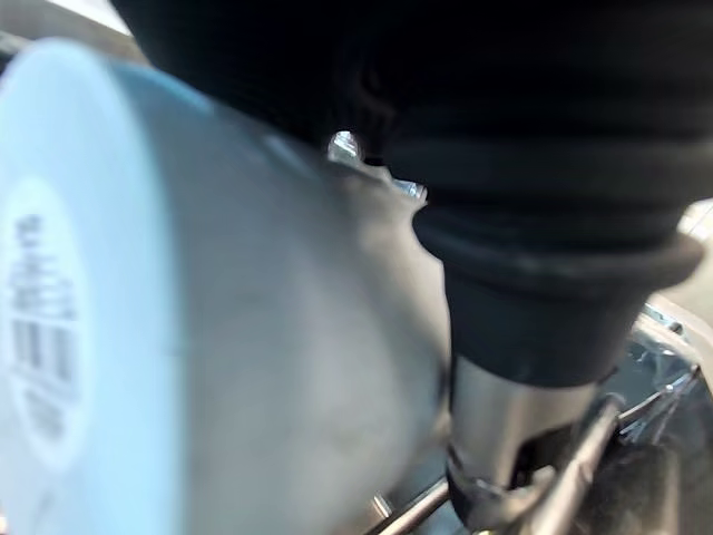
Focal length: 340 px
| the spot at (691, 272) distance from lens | 6 centimetres |
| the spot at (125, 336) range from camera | 7 centimetres |
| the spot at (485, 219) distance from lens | 6 centimetres |
